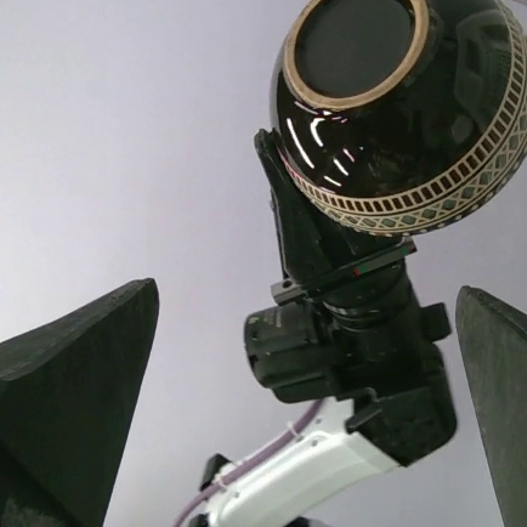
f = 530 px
- fingertip plane to the small dark brown bowl located at (406,83): 6.5 cm
- lateral correction for the small dark brown bowl located at (406,83): right
